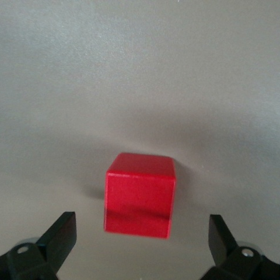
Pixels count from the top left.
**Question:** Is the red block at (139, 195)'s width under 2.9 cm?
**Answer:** Nope.

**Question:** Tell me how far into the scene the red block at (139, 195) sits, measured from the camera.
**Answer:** 16.0 cm.

